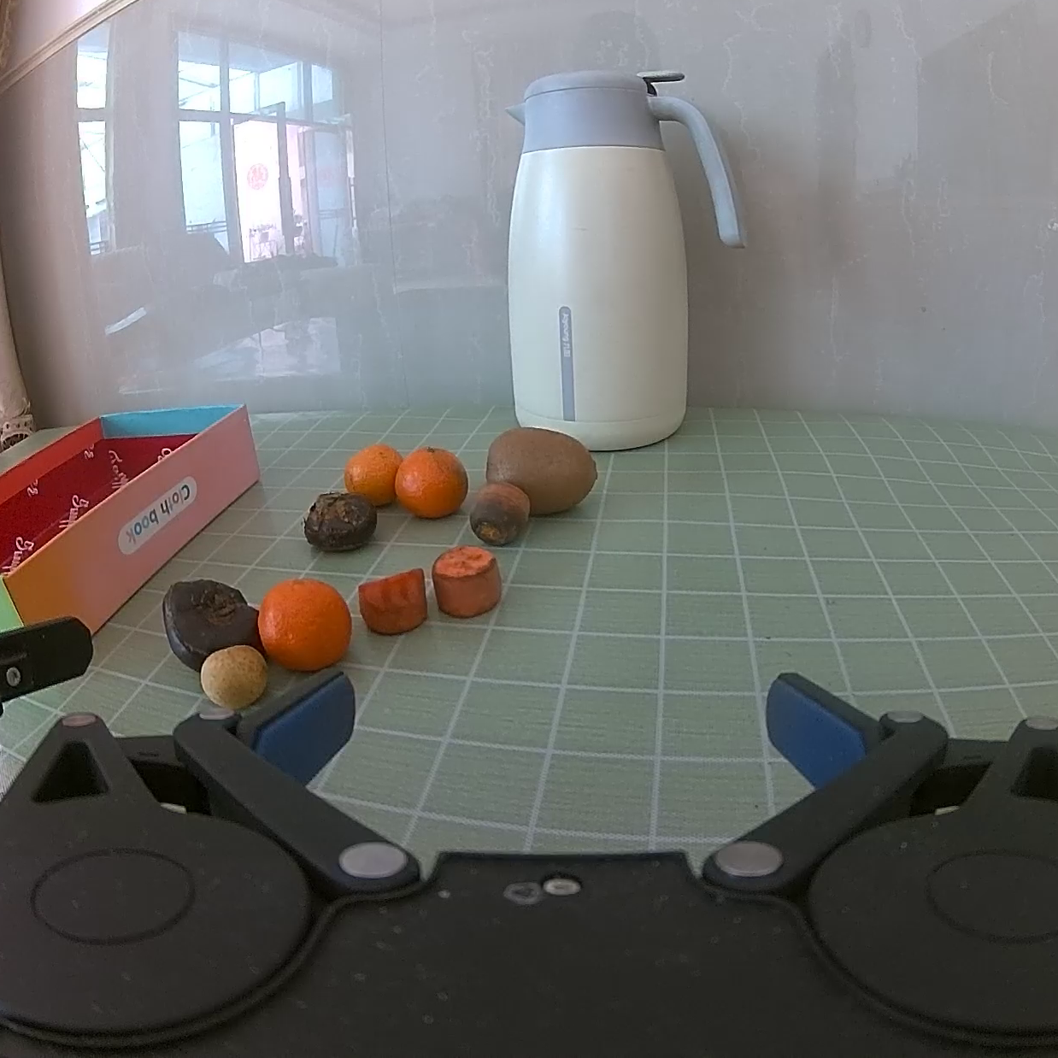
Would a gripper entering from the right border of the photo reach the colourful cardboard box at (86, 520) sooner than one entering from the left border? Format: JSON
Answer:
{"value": "no"}
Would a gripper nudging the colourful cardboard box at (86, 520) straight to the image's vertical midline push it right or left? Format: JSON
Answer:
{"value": "right"}
